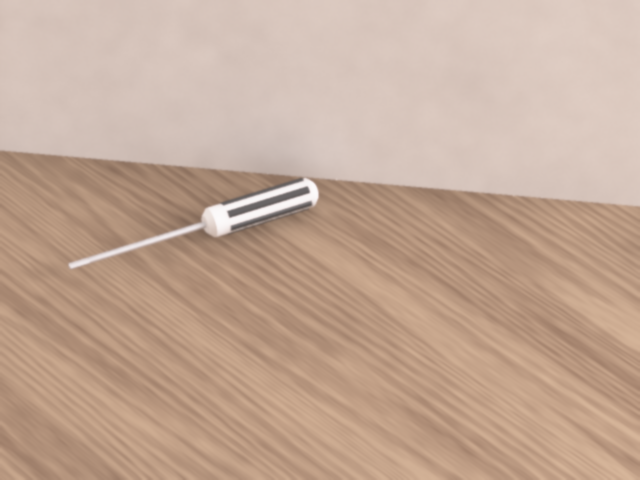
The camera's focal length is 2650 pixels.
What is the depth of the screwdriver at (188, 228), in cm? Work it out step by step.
Real size ≈ 12.8 cm
Opposite edges: (69, 266), (316, 189)
Size in pixels = √((316 - 69)² + (266 - 189)²) = 259 px
Distance from the camera = focal length × real size / size in pixels = 2650 × 12.8 / 259 = 131.0 cm
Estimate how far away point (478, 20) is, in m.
1.25
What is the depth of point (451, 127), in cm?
128.8
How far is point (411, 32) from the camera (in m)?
1.25
